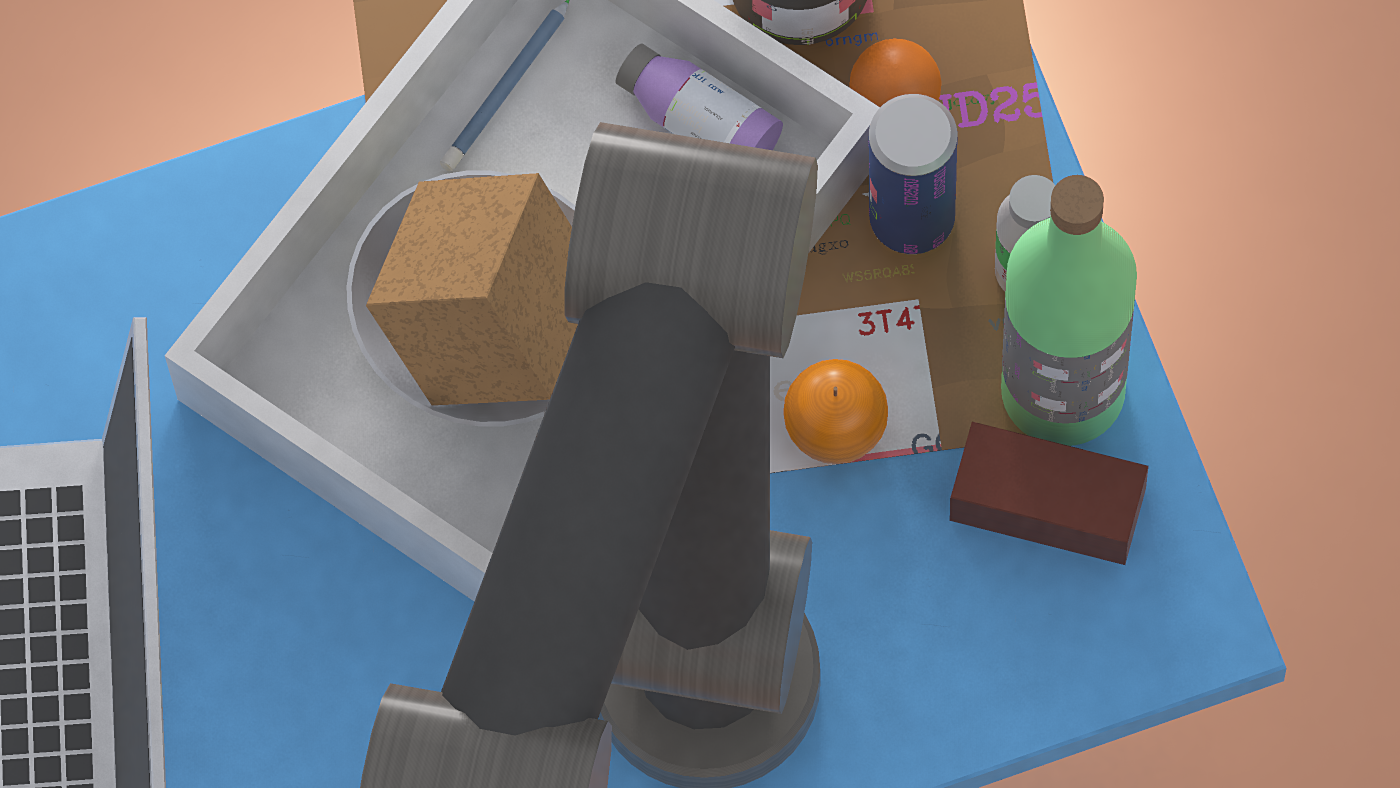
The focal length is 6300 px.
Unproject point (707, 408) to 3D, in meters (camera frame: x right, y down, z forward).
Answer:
(0.004, 0.007, 3.213)

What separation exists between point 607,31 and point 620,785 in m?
0.491

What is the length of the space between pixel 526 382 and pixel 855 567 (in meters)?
0.240

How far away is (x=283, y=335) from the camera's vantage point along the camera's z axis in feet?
12.687

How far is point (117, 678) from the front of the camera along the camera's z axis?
3.741 meters

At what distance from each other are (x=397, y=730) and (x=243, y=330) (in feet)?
2.410

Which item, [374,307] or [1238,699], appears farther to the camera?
[1238,699]

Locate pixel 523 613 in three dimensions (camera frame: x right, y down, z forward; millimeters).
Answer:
(-89, 110, 3167)

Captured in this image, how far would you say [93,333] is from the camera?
3.875 meters

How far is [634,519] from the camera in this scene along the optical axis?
10.438ft

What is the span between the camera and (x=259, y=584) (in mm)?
3814

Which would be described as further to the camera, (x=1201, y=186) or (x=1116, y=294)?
(x=1201, y=186)

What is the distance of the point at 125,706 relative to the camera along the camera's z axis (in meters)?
3.695

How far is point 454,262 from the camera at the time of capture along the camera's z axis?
3.706 meters

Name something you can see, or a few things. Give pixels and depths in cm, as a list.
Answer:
- bottle (1068, 320): 364.8 cm
- box (1048, 493): 377.5 cm

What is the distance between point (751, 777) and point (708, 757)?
0.034m

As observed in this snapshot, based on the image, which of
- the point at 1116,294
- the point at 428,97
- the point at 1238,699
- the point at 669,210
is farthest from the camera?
the point at 1238,699

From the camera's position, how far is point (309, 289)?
152.64 inches
